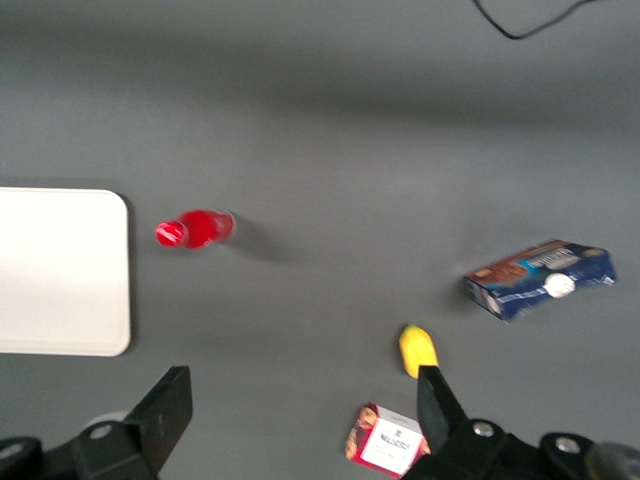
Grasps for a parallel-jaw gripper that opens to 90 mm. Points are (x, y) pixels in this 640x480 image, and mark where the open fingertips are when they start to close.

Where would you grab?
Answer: [[183, 209], [192, 255]]

